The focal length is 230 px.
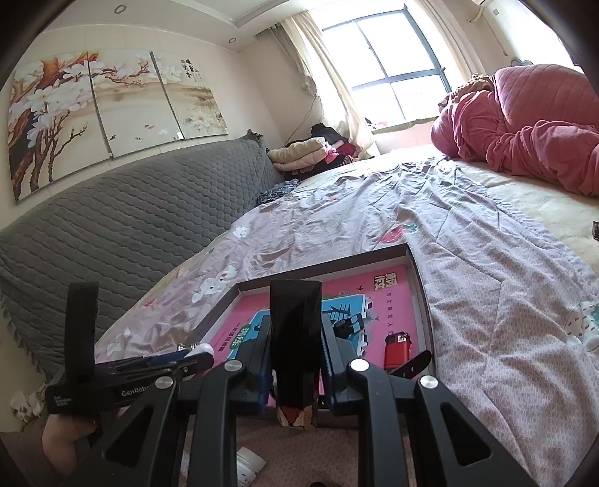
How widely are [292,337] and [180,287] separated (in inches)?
23.66

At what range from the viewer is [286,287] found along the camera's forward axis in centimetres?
9.8

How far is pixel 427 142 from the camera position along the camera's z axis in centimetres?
215.6

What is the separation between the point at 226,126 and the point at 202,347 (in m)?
2.141

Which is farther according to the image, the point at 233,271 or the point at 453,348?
the point at 233,271

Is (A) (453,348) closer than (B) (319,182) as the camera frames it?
Yes

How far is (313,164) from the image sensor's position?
6.016 ft

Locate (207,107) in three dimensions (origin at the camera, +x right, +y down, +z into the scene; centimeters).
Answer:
(-78.2, -135.9, 157.0)

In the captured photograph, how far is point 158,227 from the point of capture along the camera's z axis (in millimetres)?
869

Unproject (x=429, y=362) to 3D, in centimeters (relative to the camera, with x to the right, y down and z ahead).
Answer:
(10.0, 7.5, 14.0)

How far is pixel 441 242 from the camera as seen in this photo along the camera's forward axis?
0.304 meters

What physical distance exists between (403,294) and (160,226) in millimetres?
983

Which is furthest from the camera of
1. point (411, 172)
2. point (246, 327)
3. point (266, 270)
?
point (411, 172)

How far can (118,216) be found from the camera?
710 mm

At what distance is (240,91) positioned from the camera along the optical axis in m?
2.063

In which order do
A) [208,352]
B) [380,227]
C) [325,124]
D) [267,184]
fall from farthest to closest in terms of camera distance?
[325,124]
[267,184]
[380,227]
[208,352]

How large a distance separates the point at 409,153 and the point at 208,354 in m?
1.300

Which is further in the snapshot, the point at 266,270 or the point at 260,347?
the point at 266,270

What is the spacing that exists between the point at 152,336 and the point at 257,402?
468 mm

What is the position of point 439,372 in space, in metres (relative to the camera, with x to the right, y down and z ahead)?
(0.111, 0.086, 0.139)

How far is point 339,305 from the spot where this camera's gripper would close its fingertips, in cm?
16.3

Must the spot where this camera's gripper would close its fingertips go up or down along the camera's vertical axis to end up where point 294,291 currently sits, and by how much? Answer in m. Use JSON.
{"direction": "up", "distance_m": 0.024}

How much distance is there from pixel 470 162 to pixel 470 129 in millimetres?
124

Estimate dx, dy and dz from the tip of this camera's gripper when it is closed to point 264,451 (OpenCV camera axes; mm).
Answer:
(-29, 124, 15)

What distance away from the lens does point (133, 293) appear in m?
0.696

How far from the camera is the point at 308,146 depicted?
1.784 m

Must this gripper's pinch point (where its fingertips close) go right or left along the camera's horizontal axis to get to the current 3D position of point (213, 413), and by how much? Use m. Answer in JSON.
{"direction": "left", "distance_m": 0.026}
